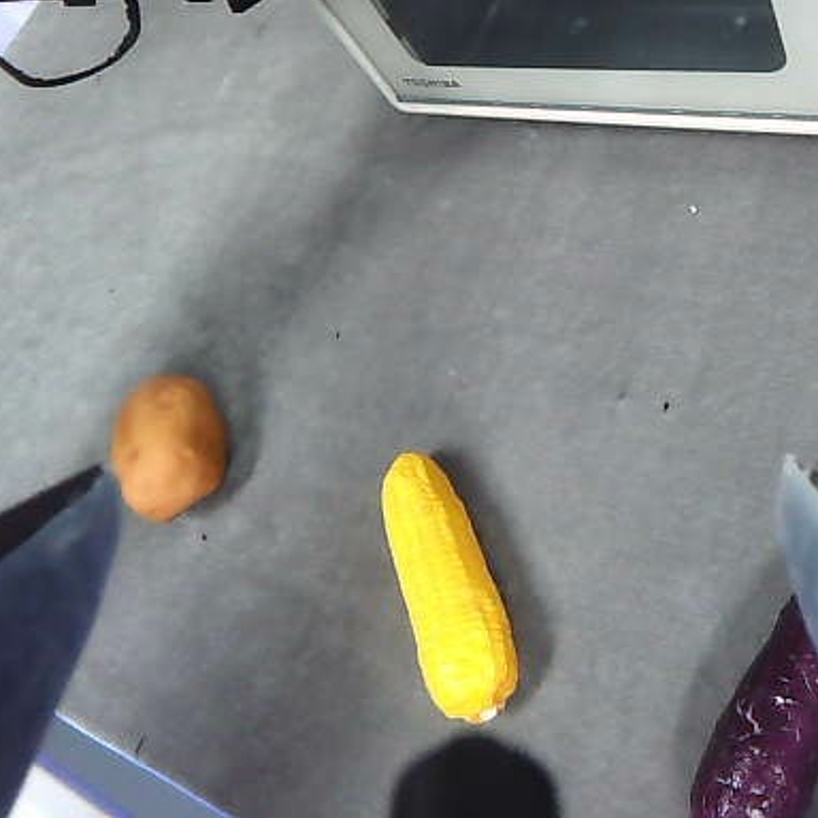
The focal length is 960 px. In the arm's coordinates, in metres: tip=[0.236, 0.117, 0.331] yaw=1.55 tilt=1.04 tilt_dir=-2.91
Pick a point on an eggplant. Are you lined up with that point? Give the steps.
Eggplant: at (784, 731)
Spot straight below the gripper: (762, 799)
Error right in the picture ≈ 0.013 m
Error up in the picture ≈ 0.022 m
Picture right, in the arm's axes = (cos(yaw), sin(yaw)) = (cos(1.55), sin(1.55)) = (0.021, 1.000)
Picture up, in the arm's axes = (-sin(yaw), cos(yaw)) = (-1.000, 0.021)
Move = error right × picture right + error up × picture up = 0.013 × (0.021, 1.000) + 0.022 × (-1.000, 0.021) = (-0.022, 0.013) m
Target = tip + move = (0.236, 0.117) + (-0.022, 0.013) = (0.214, 0.130) m
Length of the move = √((-0.022)² + 0.013²) = 0.026 m
Lined up (within 0.02 m)? 0.026 ≥ 0.02, so no
